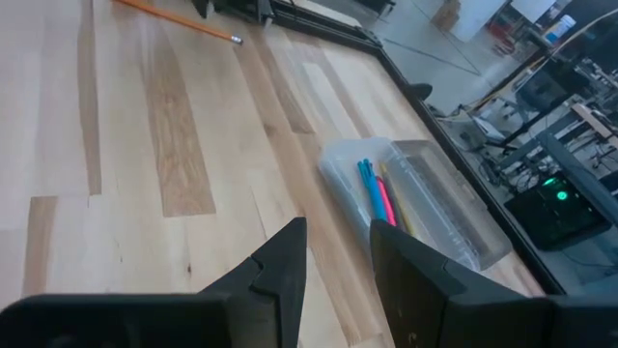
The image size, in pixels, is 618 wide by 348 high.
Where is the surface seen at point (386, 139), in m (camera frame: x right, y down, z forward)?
(0.112, -0.053, 0.458)

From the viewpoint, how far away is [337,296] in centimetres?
30.4

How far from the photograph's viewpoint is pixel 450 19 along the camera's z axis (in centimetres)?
434.8

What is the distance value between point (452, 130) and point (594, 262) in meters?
1.587

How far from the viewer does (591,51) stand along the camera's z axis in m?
2.599

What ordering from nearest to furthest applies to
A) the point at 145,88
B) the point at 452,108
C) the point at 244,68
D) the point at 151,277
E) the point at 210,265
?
the point at 151,277 → the point at 210,265 → the point at 145,88 → the point at 244,68 → the point at 452,108

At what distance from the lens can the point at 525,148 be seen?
2.813m

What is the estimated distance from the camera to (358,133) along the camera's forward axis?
0.508 metres

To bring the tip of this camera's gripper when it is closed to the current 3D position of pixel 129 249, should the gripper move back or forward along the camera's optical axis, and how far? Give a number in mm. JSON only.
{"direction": "forward", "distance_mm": 129}

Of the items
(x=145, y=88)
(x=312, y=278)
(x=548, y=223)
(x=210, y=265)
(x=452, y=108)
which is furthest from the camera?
(x=452, y=108)

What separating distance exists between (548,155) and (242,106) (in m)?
3.118

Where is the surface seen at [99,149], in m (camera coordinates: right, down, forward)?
(-0.186, -0.024, 0.277)

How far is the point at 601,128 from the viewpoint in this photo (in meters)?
2.468

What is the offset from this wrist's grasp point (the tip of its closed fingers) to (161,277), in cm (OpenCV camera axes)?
(-12.3, 5.9, 12.9)

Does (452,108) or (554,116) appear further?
(452,108)

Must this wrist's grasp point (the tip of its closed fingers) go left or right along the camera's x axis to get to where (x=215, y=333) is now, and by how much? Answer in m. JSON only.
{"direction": "left", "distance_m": 0.022}

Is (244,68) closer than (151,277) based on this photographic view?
No

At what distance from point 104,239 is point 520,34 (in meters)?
4.832

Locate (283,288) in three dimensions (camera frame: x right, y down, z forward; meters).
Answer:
(-0.005, 0.022, 0.063)

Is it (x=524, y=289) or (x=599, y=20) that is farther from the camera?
(x=599, y=20)

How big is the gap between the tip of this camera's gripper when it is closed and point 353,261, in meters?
0.246

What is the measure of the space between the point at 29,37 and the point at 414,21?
503.5 centimetres

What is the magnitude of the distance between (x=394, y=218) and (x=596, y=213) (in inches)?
102.26

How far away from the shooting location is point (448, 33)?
4.460m

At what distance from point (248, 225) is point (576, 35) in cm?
353.4

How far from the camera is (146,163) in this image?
11.43 inches

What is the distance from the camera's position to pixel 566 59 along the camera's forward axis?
2.733m
